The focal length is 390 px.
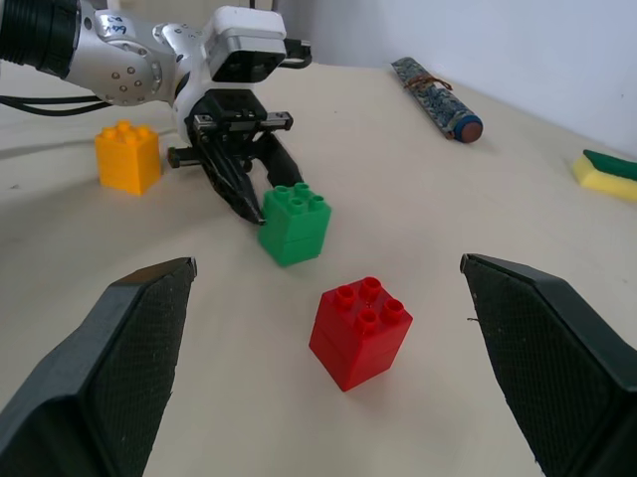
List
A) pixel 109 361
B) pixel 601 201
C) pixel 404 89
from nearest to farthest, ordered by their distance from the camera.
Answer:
pixel 109 361 < pixel 601 201 < pixel 404 89

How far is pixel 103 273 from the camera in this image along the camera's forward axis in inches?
8.97

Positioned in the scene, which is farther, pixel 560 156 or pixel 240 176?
pixel 560 156

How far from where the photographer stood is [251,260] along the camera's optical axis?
10.06 inches

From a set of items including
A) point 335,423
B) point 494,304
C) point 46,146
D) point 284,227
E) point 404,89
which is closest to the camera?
point 494,304

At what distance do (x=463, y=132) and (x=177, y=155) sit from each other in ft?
1.24

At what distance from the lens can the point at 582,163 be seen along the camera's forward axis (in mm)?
496

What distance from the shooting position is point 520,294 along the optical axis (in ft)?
0.26

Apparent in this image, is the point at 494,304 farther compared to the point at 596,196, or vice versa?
the point at 596,196

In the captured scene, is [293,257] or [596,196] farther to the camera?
[596,196]

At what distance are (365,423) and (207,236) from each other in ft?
0.52

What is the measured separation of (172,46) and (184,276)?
262 mm

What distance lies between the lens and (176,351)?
0.295ft

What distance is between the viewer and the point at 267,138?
31.5 cm

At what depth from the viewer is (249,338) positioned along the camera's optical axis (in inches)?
8.09

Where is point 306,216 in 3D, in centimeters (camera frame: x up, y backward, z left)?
(1.2, -24.4, 0.5)

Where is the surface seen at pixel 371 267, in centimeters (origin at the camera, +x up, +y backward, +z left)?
(-2.1, -26.9, -3.9)

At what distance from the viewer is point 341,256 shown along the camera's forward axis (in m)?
0.27

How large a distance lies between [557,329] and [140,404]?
0.07 m

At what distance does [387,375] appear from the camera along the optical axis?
20.0 centimetres

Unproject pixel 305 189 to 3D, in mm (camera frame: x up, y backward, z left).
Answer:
(30, -255, 6)
